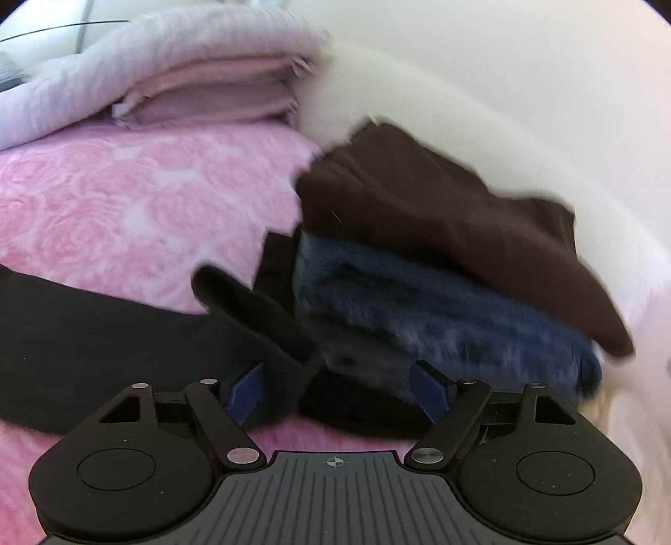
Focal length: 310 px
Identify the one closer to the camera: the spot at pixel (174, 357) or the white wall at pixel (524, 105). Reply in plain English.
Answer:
The nearer to the camera, of the spot at pixel (174, 357) and the white wall at pixel (524, 105), is the spot at pixel (174, 357).
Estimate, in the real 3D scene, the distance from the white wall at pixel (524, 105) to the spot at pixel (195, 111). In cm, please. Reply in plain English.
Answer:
Going straight from the white wall at pixel (524, 105) to the spot at pixel (195, 111) covers 66.4 cm.
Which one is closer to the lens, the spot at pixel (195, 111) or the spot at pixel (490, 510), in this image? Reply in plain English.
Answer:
In this photo, of the spot at pixel (195, 111) and the spot at pixel (490, 510), the one closer to the camera is the spot at pixel (490, 510).
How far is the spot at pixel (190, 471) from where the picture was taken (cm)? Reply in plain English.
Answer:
The camera is separated from the spot at pixel (190, 471) by 4.9 cm.
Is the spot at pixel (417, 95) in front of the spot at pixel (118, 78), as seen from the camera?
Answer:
No.
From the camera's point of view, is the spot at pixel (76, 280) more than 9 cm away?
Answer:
Yes.
